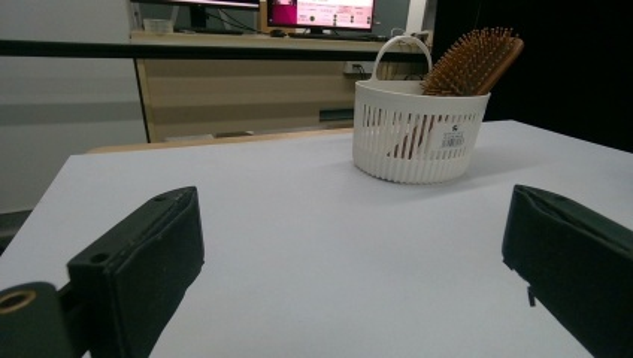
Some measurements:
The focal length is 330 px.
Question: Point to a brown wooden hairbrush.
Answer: (x=472, y=61)

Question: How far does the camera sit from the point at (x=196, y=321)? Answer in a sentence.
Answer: That's 185 millimeters.

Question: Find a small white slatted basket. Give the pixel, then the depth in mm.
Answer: (x=417, y=146), 345 millimeters

